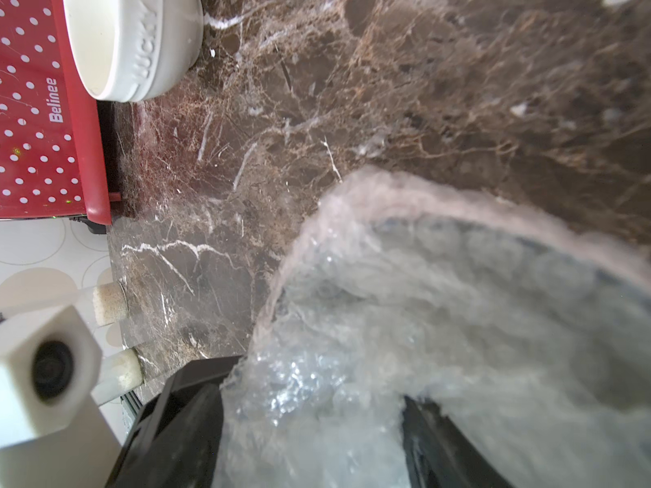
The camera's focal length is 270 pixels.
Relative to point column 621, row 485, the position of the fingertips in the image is higher.
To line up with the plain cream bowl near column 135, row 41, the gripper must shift left.
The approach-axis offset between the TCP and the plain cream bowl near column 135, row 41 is 119 millimeters.
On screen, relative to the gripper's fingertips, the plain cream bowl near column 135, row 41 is higher.
